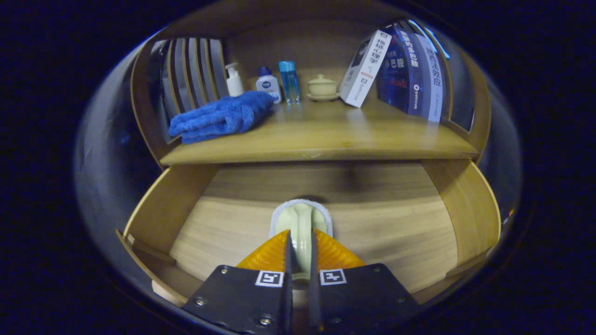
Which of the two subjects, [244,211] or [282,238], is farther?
[244,211]

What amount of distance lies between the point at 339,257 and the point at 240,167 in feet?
1.021

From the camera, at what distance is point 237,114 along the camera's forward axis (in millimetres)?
190

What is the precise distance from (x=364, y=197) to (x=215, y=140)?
265 millimetres

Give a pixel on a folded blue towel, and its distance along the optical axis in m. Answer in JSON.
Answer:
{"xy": [221, 116], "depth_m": 0.186}

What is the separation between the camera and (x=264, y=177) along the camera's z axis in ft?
0.982

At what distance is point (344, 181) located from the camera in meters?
0.263

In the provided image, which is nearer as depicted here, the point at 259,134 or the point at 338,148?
the point at 338,148

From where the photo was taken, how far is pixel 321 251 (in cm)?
10.0

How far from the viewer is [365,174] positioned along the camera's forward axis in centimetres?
26.9

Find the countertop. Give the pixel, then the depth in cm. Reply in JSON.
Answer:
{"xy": [326, 139], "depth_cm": 16.4}

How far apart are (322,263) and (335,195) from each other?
0.165 m

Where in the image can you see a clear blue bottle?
[289, 82]

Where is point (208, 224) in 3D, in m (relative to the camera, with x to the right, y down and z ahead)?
(-0.164, 0.102, 0.220)

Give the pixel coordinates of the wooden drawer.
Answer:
(167, 218)

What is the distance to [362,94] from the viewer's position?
0.247 metres

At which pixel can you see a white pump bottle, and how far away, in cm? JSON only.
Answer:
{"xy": [234, 80], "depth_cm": 31.8}

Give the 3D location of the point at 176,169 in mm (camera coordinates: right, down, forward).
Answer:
(-232, -9, 213)

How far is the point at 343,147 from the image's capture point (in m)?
0.146

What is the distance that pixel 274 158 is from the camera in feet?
0.520

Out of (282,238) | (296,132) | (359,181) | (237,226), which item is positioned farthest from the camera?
(359,181)

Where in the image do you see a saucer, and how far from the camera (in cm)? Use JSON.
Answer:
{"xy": [323, 98], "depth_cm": 32.2}

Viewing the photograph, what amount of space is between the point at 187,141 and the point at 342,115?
28.8 cm
